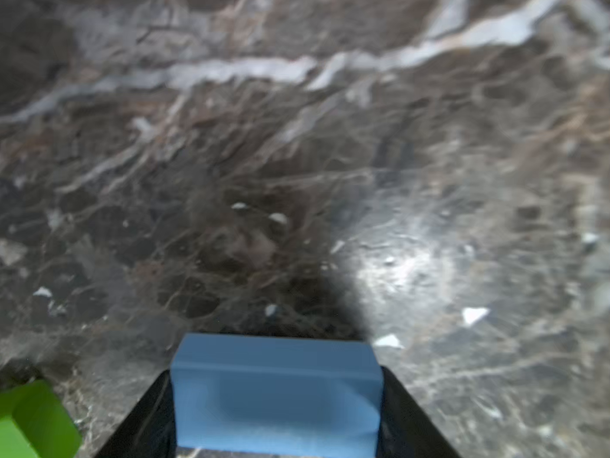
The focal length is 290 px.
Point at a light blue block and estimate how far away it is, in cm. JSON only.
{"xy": [273, 395], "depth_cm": 7.8}
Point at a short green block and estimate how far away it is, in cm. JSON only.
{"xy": [11, 437], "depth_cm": 9.3}
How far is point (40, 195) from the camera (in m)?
0.09
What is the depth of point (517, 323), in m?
0.10
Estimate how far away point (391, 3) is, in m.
0.07
